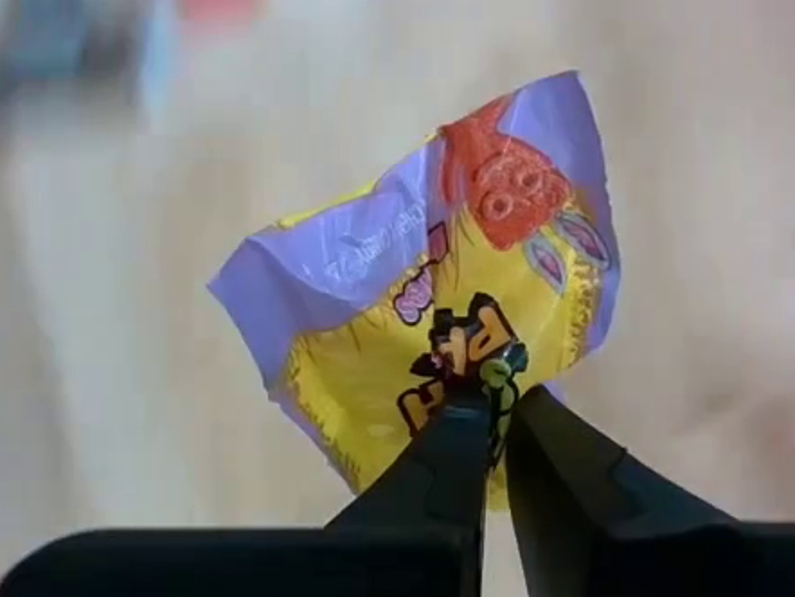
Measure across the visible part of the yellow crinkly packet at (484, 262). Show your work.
Real span ≈ 7.2 cm
Opposite edges: (264, 388), (607, 193)
Span in pixels = √((607 − 264)² + (388 − 193)²) = 395 px
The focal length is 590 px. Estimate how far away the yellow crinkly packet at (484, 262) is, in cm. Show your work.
Depth = focal length × real span / span in pixels = 590 × 7.2 / 395 = 10.8 cm
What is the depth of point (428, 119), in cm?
21.7
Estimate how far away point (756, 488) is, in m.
0.215
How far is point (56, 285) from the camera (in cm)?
21.0
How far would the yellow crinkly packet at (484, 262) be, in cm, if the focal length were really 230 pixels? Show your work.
Depth = focal length × real span / span in pixels = 230 × 7.2 / 395 = 4.2 cm
